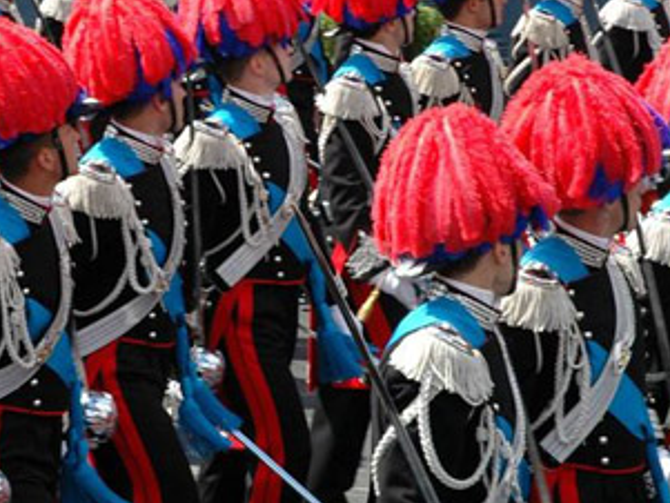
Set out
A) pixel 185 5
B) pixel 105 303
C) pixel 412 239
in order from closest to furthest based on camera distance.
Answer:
pixel 412 239 → pixel 105 303 → pixel 185 5

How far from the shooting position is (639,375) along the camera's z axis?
5.69m

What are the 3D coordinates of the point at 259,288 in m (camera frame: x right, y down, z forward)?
(-0.22, 0.11, 7.26)

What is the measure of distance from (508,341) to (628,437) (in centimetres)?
39

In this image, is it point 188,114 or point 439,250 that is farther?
point 188,114

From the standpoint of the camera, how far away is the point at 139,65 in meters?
6.53

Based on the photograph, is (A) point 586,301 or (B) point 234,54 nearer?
(A) point 586,301

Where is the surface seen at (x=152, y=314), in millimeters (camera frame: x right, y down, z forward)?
(-468, 163, 6421)

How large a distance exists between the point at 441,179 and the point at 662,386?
4.89 ft

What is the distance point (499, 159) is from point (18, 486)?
1.52 meters

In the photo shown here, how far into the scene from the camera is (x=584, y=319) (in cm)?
558

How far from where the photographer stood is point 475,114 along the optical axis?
16.7 ft

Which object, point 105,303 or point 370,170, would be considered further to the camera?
point 370,170

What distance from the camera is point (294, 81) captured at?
10790 millimetres

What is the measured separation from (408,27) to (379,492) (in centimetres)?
375

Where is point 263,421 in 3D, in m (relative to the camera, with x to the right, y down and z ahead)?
(-0.20, 0.48, 7.13)

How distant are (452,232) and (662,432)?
1.48 meters

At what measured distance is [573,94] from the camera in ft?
18.2

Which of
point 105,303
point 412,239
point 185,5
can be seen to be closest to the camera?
point 412,239

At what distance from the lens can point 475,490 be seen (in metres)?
4.98

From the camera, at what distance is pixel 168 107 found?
6655 millimetres

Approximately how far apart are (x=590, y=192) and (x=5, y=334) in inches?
54.9

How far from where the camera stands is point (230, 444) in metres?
6.93
